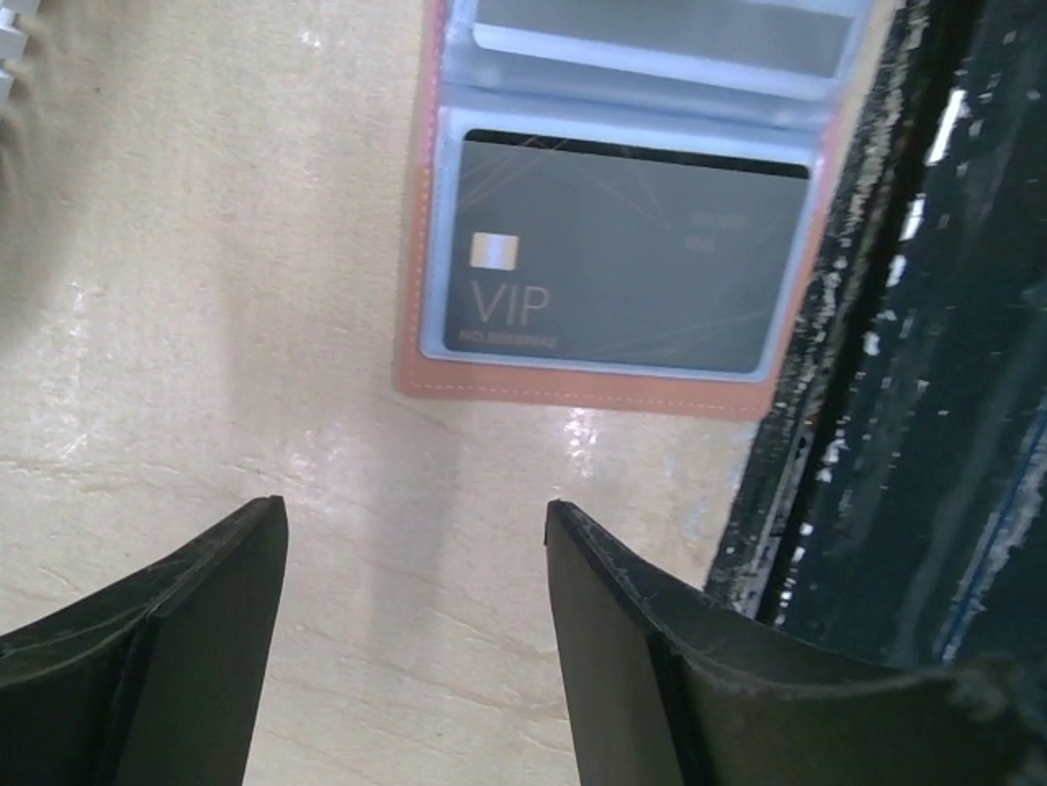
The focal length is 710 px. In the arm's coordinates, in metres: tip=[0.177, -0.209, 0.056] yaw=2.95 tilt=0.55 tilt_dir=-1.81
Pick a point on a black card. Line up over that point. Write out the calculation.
Black card: pixel (620, 257)
Where the gripper would land: (414, 435)
Offset right in the image ≈ 0.050 m
Offset up in the image ≈ 0.050 m
Image right, in the arm's axes = (cos(yaw), sin(yaw)) = (cos(2.95), sin(2.95)) = (-0.982, 0.190)
Image up, in the arm's axes = (-sin(yaw), cos(yaw)) = (-0.190, -0.982)
Move = offset right × image right + offset up × image up = 0.050 × (-0.982, 0.190) + 0.050 × (-0.190, -0.982) = (-0.059, -0.040) m
Target = tip + move = (0.177, -0.209) + (-0.059, -0.040) = (0.118, -0.249) m
Distance to move = √((-0.059)² + (-0.040)²) = 0.071 m
Lined up to begin with (within 0.02 m)? 0.071 ≥ 0.02, so no
